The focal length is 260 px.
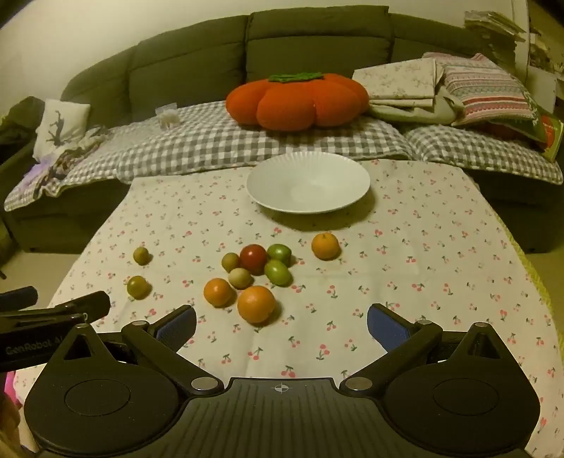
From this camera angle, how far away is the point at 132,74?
0.925 m

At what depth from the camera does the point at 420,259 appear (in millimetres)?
328

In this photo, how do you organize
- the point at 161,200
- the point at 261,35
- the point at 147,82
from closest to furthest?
the point at 161,200, the point at 261,35, the point at 147,82

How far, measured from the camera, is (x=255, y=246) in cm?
33.6

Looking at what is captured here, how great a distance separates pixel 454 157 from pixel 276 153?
1.387 feet

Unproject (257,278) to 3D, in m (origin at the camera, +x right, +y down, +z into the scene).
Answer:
(-0.033, 0.044, 0.337)

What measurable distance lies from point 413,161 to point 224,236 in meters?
0.419

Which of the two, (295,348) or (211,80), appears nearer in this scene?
(295,348)

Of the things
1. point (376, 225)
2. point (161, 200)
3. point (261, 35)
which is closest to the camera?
point (376, 225)

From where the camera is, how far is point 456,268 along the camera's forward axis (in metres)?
0.306

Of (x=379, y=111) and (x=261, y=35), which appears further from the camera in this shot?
(x=261, y=35)

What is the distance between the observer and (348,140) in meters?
0.550

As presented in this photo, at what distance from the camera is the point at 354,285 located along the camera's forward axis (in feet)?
1.021

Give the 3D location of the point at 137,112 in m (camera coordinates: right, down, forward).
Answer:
(-0.693, -0.628, 1.003)

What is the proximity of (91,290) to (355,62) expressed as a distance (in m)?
1.083

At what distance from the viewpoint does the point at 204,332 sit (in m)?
0.283

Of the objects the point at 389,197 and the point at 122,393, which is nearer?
the point at 122,393

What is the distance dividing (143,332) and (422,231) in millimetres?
397

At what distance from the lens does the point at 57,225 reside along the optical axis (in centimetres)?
77.7

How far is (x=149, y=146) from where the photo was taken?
1.984 feet

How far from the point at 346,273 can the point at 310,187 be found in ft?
0.691

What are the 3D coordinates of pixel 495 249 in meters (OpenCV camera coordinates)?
(0.335, 0.009, 0.314)

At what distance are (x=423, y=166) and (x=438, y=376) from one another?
550 mm
